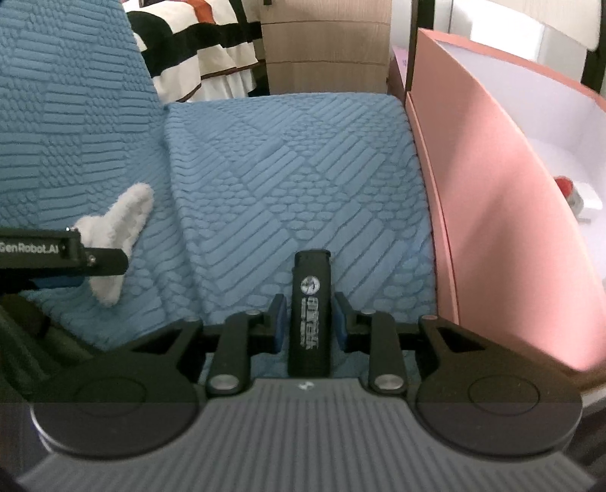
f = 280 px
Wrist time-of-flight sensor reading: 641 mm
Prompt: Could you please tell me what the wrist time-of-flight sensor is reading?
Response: 641 mm

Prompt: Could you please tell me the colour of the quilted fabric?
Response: Blue

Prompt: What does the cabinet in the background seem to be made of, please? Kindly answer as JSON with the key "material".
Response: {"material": "wood"}

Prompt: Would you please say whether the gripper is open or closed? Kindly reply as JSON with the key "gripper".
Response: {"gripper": "open"}

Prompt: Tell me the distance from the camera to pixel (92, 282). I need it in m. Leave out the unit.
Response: 0.159

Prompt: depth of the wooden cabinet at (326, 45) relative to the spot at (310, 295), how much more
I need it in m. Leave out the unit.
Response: 0.593

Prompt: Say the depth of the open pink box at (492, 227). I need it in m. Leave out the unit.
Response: 0.107

